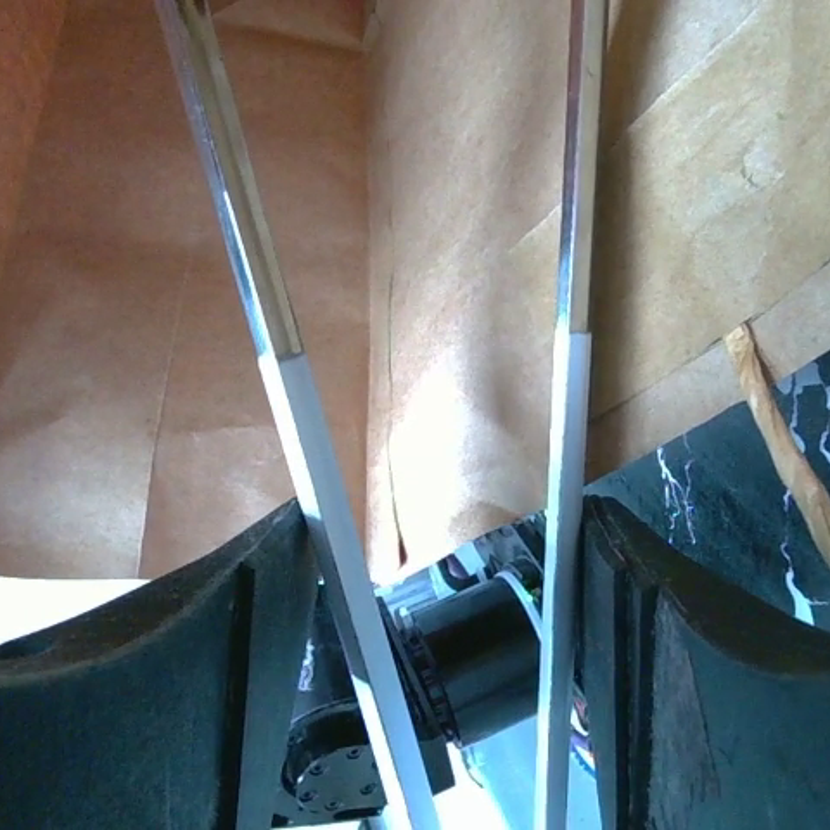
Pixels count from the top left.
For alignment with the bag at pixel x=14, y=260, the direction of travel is left.
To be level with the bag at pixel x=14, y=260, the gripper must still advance 103 millimeters.
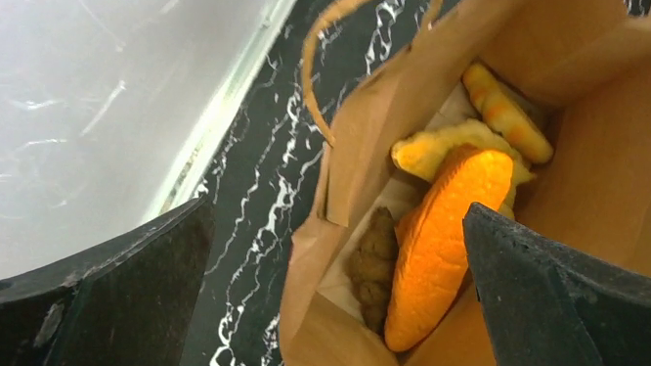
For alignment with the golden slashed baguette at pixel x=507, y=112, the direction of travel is right.
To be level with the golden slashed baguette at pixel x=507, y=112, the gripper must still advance 223 millimeters.
